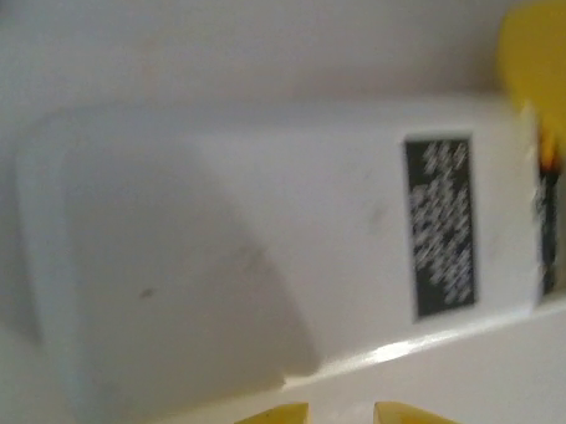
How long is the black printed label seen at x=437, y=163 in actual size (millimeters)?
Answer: 35 mm
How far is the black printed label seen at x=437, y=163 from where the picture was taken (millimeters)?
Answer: 98 mm
